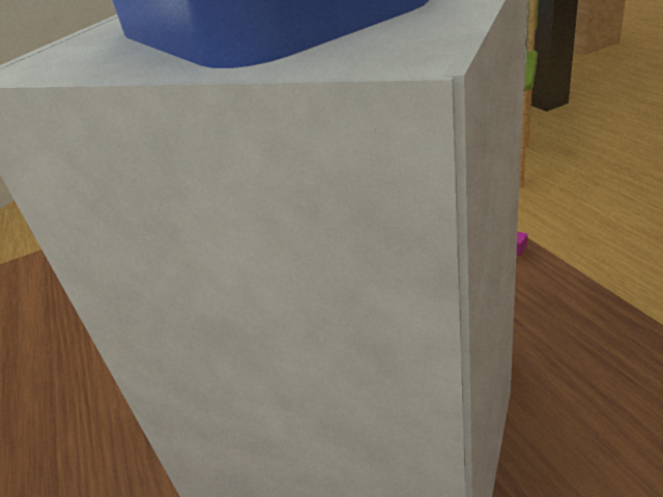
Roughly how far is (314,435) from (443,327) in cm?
17.7

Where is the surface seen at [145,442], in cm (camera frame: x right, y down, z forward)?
(-23.6, 24.6, 71.0)

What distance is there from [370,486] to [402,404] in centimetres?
12.0

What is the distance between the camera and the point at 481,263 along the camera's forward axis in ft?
1.107

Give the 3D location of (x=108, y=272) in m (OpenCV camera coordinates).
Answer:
(-0.165, 0.018, 0.414)

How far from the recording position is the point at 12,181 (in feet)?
1.284

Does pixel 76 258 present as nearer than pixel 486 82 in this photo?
No

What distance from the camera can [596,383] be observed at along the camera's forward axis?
677 mm

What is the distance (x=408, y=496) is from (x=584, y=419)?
30.1cm

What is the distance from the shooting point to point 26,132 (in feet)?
1.163

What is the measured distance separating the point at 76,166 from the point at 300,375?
0.673 feet

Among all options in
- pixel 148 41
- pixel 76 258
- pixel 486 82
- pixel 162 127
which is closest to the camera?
pixel 486 82

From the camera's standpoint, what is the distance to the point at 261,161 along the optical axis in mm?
297

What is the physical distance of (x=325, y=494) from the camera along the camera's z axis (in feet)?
1.617

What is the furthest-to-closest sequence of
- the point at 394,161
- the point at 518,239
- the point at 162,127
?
the point at 518,239
the point at 162,127
the point at 394,161

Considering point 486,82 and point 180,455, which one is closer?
point 486,82

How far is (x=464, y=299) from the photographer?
1.006 ft

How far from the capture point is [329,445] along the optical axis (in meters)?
0.442

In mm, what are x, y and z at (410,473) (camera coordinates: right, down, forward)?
(60, 170, 423)

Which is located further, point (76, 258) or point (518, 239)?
point (518, 239)

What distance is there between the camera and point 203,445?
526 millimetres

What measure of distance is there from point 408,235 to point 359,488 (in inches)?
10.61

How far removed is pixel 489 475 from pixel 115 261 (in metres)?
0.391
